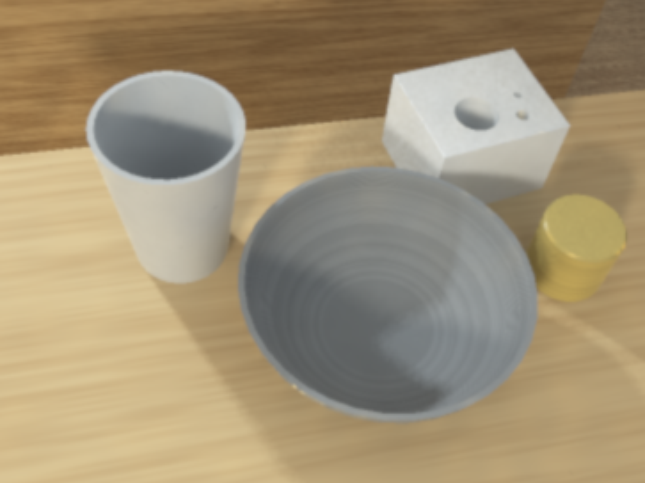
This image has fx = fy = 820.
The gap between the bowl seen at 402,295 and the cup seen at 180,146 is 0.015 metres.
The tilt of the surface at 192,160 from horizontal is 83°.
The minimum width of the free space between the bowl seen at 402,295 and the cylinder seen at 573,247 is 0.023 metres.
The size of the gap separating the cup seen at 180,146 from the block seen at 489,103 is 0.108 metres.
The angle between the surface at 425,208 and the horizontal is 62°.
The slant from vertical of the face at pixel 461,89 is 88°.
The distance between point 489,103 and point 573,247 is 0.098 metres.
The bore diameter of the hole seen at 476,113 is 0.026 metres.
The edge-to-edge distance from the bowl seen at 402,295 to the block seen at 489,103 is 0.008 metres.
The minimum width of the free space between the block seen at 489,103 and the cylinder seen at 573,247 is 0.035 metres.
